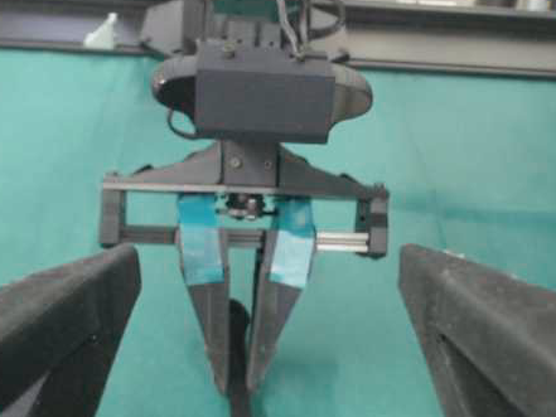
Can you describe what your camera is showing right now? A dark robotic gripper is in the middle of the view, with strips of shiny blue tape on its two tapered fingers, which are around a slim black object. Behind it is a plain green surface with a metal rail running along the top. Two dark, blurry jaws reach in from the left and right edges.
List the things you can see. Robotic gripper, blue tape, slim black object, green surface, metal rail, cables, dark jaws
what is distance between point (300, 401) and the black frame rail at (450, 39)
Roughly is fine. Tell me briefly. 572 mm
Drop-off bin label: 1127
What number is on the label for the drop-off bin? The drop-off bin's label is 1127.
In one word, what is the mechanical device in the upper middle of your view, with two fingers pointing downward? Gripper
